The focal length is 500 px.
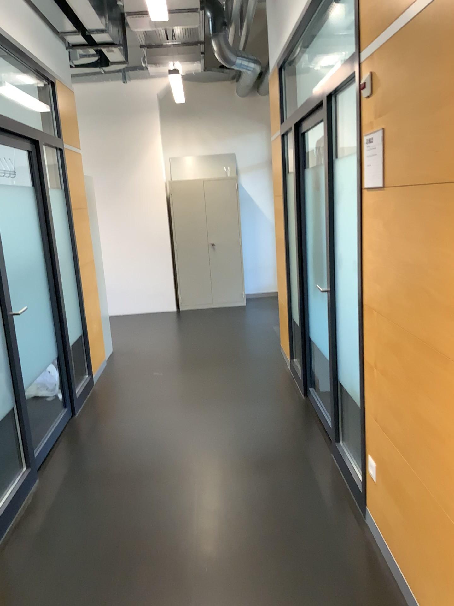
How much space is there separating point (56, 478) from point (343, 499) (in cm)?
165

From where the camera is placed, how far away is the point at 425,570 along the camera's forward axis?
66.7 inches

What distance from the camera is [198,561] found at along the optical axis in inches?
88.0

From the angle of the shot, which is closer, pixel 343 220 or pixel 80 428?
pixel 343 220

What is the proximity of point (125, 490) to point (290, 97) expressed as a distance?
3.56 metres

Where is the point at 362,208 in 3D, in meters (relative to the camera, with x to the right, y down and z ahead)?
(0.58, -0.38, 2.15)

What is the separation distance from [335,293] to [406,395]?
112 centimetres

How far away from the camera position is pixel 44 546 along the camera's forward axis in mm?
2398

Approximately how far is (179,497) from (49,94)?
3.29 m

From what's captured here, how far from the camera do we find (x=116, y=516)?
8.50 feet

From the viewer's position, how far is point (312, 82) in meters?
4.39

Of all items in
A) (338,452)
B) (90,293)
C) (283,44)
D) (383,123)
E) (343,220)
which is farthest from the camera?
(90,293)

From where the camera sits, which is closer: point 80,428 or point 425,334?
point 425,334

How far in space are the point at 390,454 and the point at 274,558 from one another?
28.0 inches

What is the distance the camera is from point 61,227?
3.78 metres

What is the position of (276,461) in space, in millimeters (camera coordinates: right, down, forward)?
(303, 987, 3014)

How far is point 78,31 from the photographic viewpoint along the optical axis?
416 centimetres

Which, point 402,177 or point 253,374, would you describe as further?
point 253,374

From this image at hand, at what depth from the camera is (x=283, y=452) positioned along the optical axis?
10.2 feet

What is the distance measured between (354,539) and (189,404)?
1.87 meters

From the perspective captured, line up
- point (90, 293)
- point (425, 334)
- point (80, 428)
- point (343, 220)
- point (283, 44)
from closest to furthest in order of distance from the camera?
point (425, 334) < point (343, 220) < point (80, 428) < point (283, 44) < point (90, 293)

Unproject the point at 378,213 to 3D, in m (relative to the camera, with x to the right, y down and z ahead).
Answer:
(0.60, -0.33, 1.98)

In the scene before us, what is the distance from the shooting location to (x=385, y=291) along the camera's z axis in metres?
1.95
